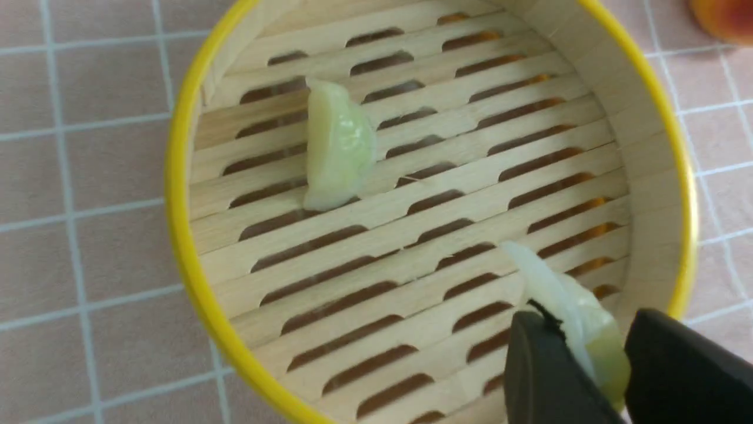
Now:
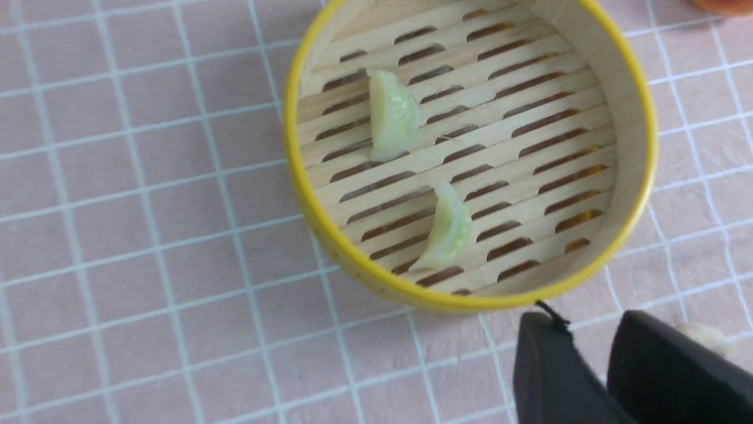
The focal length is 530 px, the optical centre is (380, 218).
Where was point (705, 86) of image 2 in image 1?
[716, 126]
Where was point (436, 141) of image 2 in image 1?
[398, 183]
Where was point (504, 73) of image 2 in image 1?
[489, 95]
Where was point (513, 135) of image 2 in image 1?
[500, 179]
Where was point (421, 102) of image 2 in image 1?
[379, 128]
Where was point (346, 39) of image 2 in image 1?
[280, 34]
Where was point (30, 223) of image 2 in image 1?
out of view
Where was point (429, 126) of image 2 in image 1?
[389, 162]
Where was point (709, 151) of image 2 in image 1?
[721, 204]
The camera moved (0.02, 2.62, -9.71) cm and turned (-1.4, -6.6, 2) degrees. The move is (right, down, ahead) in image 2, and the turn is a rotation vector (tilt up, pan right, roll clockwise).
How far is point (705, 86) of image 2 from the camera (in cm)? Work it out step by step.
In image 1: (716, 126)
Lens distortion: small
Corrected for the turn = (716, 126) rotated by (1.4, 6.6, -2) degrees = (807, 90)
Shift in x = 807 - 705 = 102 px
Pixels from centre = 807 - 380 = 427 px
Depth = (focal length · move right - pixels from centre · move ahead) / shift = (530 · 0.02 - 427 · (-9.71)) / 102 = (10.6 - (-4146.17)) / 102 = 4156.77 / 102 = 40.8 cm
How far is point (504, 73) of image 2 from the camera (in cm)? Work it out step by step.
In image 1: (489, 95)
Lens distortion: small
Corrected for the turn = (489, 95) rotated by (1.4, 6.6, -2) degrees = (551, 72)
Shift in x = 551 - 504 = 47 px
Pixels from centre = 551 - 380 = 171 px
Depth = (focal length · move right - pixels from centre · move ahead) / shift = (530 · 0.02 - 171 · (-9.71)) / 47 = (10.6 - (-1660.41)) / 47 = 1671.01 / 47 = 35.6 cm
